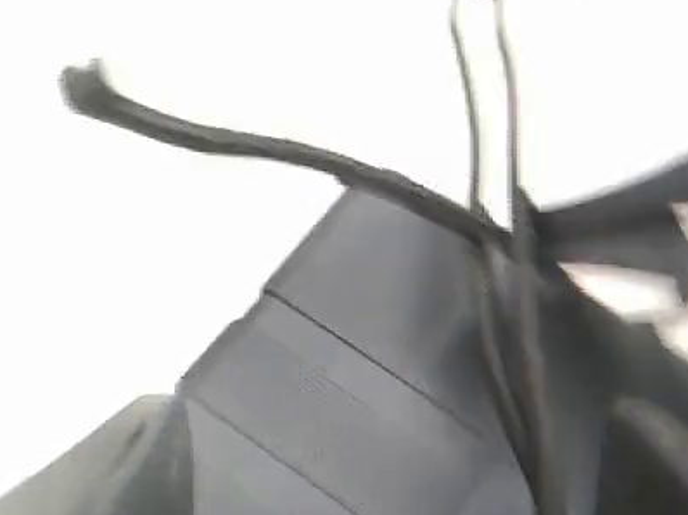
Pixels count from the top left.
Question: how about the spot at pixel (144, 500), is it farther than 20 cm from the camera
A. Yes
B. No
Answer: B

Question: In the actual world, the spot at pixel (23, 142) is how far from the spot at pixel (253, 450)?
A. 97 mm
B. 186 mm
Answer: B

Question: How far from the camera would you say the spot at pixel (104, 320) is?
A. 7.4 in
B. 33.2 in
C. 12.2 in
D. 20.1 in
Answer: C

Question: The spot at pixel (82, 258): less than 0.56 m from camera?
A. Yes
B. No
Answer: A

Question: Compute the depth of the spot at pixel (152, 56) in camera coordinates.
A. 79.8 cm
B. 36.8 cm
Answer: B

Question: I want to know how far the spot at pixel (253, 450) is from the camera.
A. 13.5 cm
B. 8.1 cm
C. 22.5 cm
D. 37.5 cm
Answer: C

